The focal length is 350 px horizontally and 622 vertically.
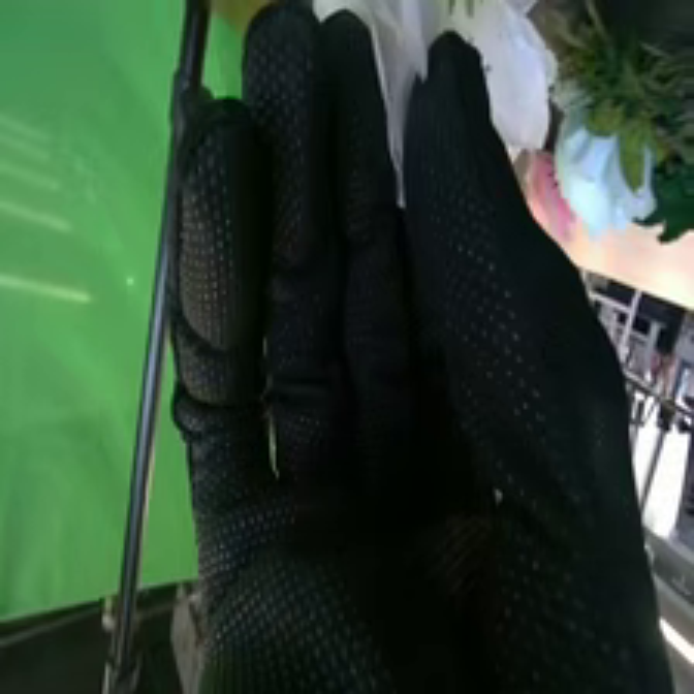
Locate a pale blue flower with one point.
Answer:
(602, 175)

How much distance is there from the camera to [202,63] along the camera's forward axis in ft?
1.150
